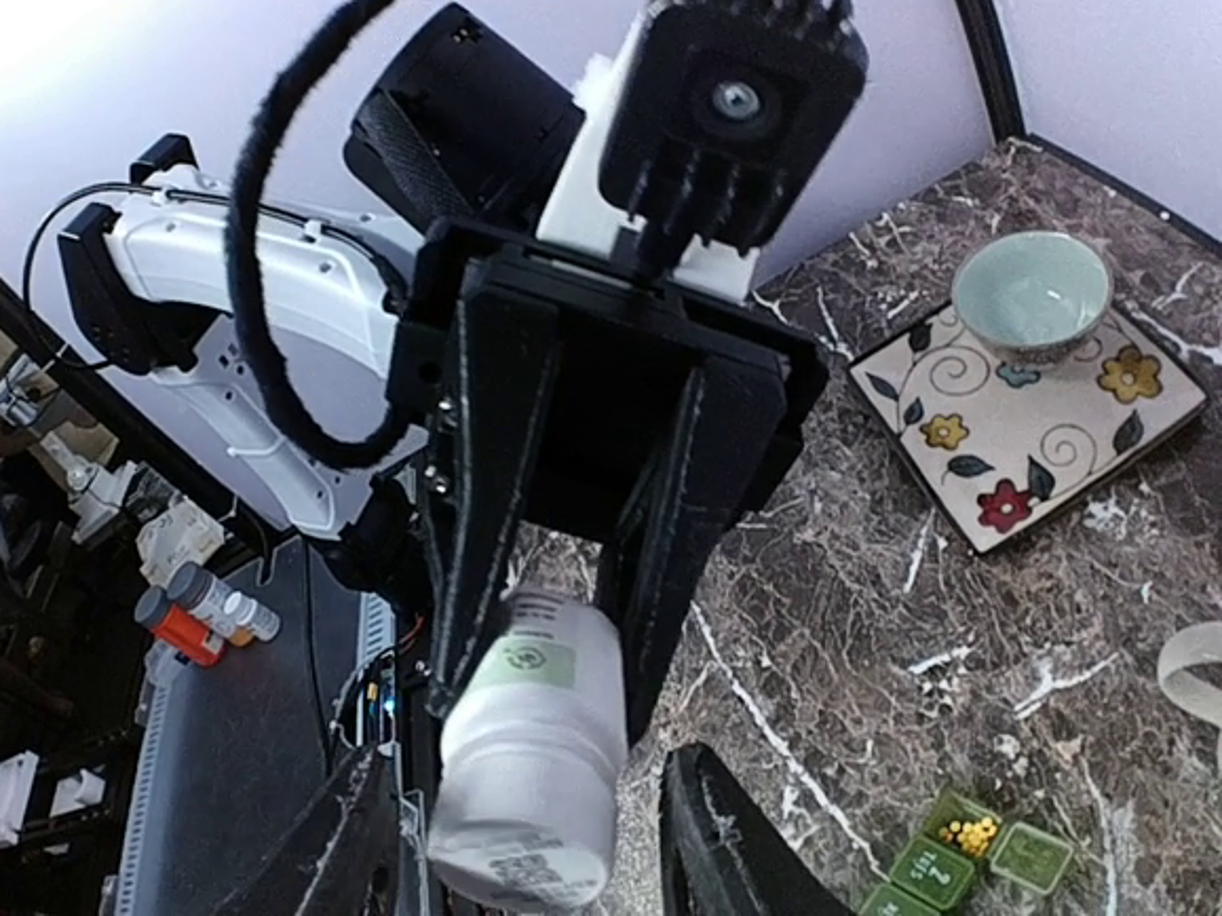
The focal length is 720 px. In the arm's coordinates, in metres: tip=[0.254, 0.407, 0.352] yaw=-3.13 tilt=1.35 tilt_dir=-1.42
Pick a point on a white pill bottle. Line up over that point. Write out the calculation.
White pill bottle: pixel (535, 735)
Going straight down, the gripper lands at: (529, 778)
Error right in the picture ~ 0.004 m
Error up in the picture ~ 0.004 m
Picture right, in the arm's axes = (cos(yaw), sin(yaw)) = (cos(-3.13), sin(-3.13)) = (-1.000, -0.012)
Picture up, in the arm's axes = (-sin(yaw), cos(yaw)) = (0.012, -1.000)
Move = error right * picture right + error up * picture up = 0.004 * (-1.000, -0.012) + 0.004 * (0.012, -1.000) = (-0.004, -0.004) m
Goal = tip + move = (0.254, 0.407) + (-0.004, -0.004) = (0.250, 0.403) m
Distance to move = sqrt((-0.004)**2 + (-0.004)**2) = 0.006 m
Lined up already (within 0.02 m)? 0.006 < 0.02, so yes
